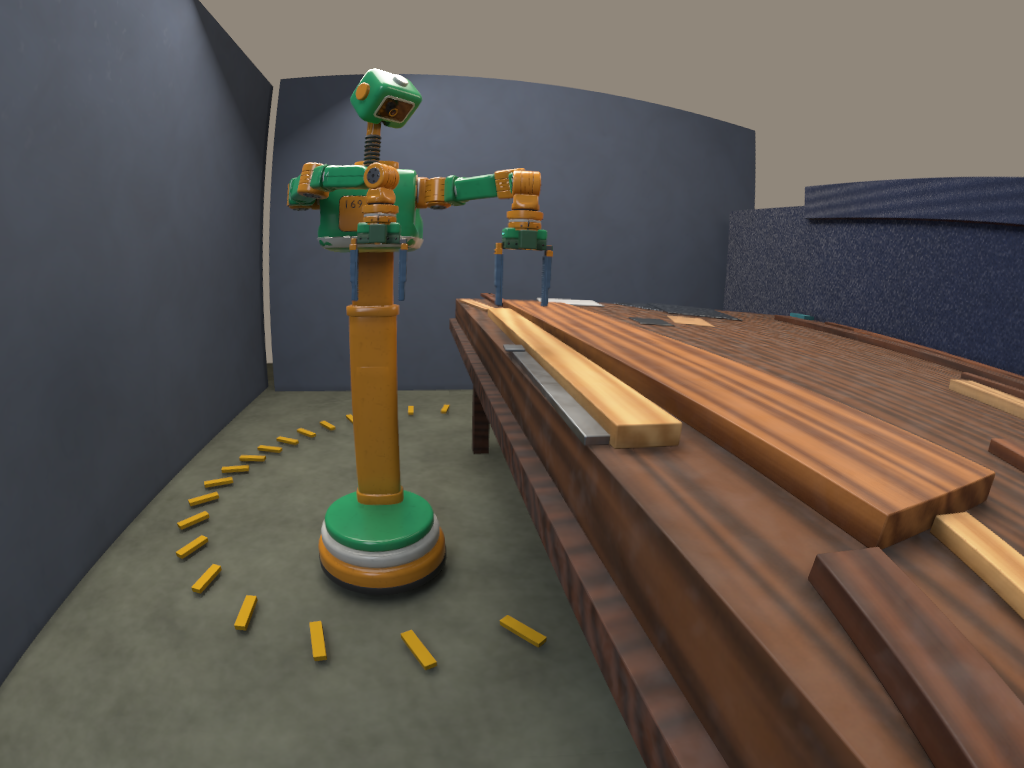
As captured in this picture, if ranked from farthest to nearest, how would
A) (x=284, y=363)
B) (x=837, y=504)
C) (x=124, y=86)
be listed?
(x=284, y=363) → (x=124, y=86) → (x=837, y=504)

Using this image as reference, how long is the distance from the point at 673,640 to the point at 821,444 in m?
0.26

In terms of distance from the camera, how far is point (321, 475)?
206.1 cm

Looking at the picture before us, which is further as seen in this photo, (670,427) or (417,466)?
(417,466)

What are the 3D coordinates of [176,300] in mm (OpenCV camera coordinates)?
(-1642, -409, 1895)

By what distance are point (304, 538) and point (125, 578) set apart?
0.70 metres

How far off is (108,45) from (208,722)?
2160mm

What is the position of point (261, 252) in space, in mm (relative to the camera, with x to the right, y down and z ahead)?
(-1892, -993, 3146)

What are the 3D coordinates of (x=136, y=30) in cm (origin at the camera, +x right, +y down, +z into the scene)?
(-149.1, -140.4, 107.5)

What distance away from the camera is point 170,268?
5.923 feet

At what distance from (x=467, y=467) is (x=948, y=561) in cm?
210.5

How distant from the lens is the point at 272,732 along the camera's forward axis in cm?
76.3

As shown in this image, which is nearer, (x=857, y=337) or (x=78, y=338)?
(x=78, y=338)

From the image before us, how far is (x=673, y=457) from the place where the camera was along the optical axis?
0.47m

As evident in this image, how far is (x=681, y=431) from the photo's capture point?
55.2 cm

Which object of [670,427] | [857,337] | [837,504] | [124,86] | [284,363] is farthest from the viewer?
[284,363]

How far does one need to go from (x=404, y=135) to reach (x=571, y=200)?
133.3 centimetres

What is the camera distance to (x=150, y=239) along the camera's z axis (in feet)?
5.21

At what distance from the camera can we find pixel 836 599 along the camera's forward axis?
223mm

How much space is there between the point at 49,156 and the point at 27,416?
0.81m

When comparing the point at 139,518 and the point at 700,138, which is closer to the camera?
the point at 139,518

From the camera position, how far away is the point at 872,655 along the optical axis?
17.5cm

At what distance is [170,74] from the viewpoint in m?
1.44
